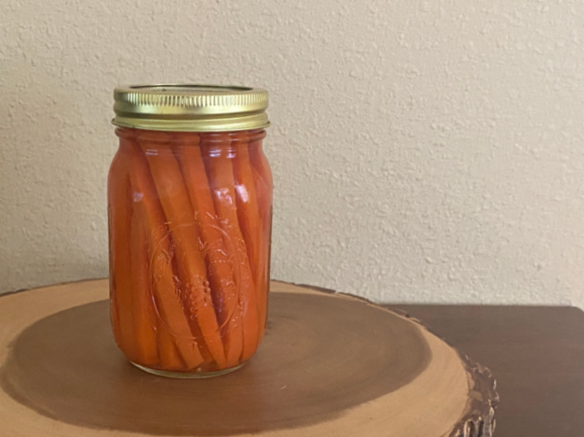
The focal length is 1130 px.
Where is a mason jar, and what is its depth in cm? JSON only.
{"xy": [189, 228], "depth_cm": 53.3}
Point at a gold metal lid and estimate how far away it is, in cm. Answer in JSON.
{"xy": [190, 108], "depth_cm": 50.7}
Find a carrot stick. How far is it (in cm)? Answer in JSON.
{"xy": [186, 246], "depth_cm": 53.5}
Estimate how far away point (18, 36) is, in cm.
72.0
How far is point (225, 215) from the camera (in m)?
0.534
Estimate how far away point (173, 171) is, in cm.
52.8
